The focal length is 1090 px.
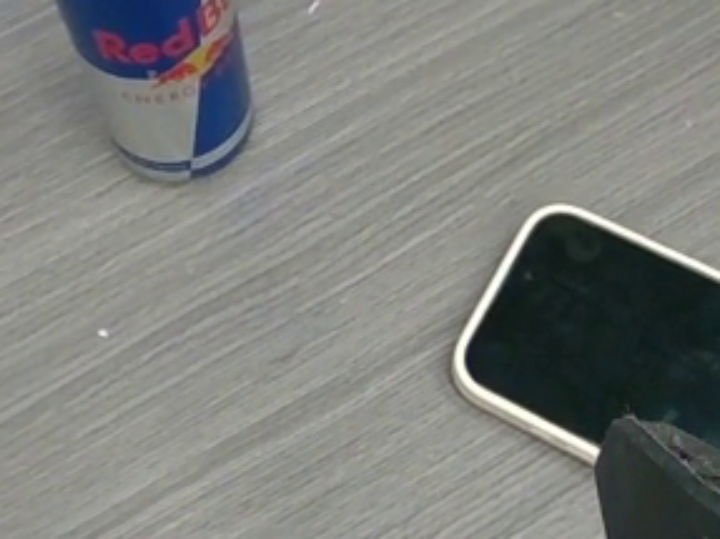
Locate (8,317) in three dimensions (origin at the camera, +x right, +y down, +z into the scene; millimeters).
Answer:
(-120, 16, 366)

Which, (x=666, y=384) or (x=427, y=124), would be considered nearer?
(x=666, y=384)

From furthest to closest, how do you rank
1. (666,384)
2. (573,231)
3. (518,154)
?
(518,154) > (573,231) > (666,384)

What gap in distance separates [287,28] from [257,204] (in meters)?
0.077

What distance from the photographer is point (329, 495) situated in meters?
0.339

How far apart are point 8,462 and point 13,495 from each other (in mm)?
11

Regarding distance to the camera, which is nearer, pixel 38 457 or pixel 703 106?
pixel 38 457

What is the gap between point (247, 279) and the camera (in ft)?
1.218

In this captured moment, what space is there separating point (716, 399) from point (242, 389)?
0.150 metres

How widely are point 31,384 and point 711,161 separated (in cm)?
24.7

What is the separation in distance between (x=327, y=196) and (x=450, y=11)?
0.304 feet

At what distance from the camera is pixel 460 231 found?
37.7 centimetres

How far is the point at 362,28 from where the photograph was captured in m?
0.416

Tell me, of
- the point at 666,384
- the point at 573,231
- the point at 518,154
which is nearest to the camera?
the point at 666,384

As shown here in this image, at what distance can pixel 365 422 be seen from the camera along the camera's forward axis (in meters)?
0.349

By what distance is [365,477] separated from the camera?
0.341 meters

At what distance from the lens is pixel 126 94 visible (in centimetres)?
33.7

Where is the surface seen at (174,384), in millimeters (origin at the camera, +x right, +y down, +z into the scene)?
(-61, 38, 355)

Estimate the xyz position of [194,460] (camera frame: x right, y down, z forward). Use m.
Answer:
(-0.053, 0.061, 0.344)

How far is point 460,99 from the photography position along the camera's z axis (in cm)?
40.1

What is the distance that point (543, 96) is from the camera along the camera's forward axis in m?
0.401

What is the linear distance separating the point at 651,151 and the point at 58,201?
0.694ft
